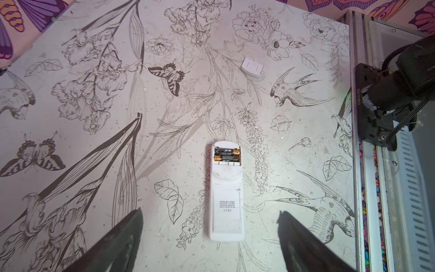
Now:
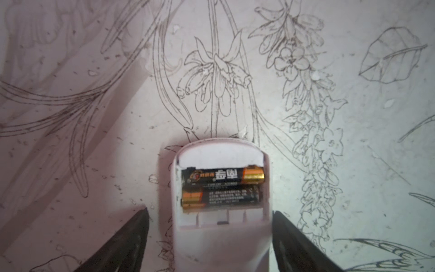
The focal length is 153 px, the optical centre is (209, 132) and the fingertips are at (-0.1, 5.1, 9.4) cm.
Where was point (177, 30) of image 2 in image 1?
[213, 111]
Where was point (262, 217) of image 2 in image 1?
[239, 165]
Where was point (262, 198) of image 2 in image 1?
[239, 159]
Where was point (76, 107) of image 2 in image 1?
[181, 129]
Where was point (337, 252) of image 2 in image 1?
[271, 191]
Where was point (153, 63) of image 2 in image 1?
[206, 119]
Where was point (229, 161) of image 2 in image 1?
[228, 146]
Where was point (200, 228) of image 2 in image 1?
[220, 165]
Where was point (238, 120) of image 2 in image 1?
[231, 138]
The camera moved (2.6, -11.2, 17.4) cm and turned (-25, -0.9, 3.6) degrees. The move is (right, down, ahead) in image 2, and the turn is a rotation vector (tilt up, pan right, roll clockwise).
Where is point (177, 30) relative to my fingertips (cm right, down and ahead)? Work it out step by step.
Match in image 1: (213, 111)
Lens distortion: small
Corrected for the turn = (213, 111) rotated by (25, 0.9, -3.6) degrees = (212, 33)
Shift in x = 212 - 177 = 35 px
Pixels from centre = 212 - 209 = 3 px
Depth = (focal length * move right - pixels from centre * move ahead) / shift = (153 * 2.6 - 3 * 17.4) / 35 = (397.8 - 52.2) / 35 = 345.6 / 35 = 9.9 cm
Right of the camera ≈ -2.0 cm
Down from the camera ≈ -6.2 cm
Offset = (right, down, depth) - fingertips = (-2.0, -6.2, 9.9) - (-0.1, 5.1, 9.4) = (-1.9, -11.3, 0.5) cm
Between the fingers? no
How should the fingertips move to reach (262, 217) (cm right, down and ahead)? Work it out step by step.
Match in image 1: (239, 165)
Lens distortion: small
Corrected for the turn = (239, 165) rotated by (25, 0.9, -3.6) degrees = (242, 95)
Shift in y = 95 - 217 = -122 px
Pixels from centre = 95 - 132 = -37 px
Depth = (focal length * move down - pixels from centre * move ahead) / shift = (153 * (-11.2) - (-37) * 17.4) / (-122) = (-1713.6 - (-643.8)) / (-122) = -1069.8 / (-122) = 8.8 cm
Right of the camera ≈ 3.1 cm
Down from the camera ≈ 4.6 cm
Offset = (right, down, depth) - fingertips = (3.1, 4.6, 8.8) - (-0.1, 5.1, 9.4) = (3.2, -0.5, -0.6) cm
Between the fingers? maybe
